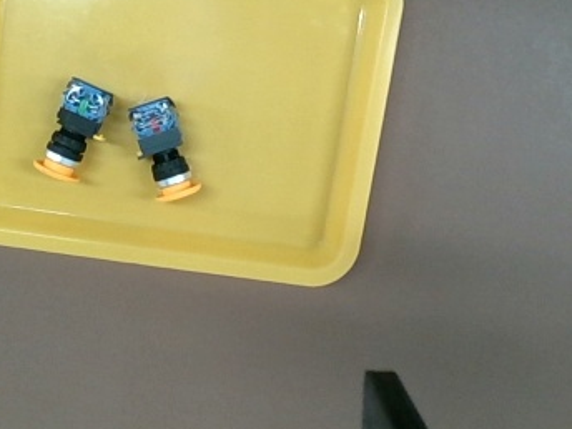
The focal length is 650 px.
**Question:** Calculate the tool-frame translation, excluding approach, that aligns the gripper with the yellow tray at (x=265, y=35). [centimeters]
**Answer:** Right 4.8 cm, then up 11.0 cm

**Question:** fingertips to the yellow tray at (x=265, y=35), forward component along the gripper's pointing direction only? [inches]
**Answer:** 14.7 in

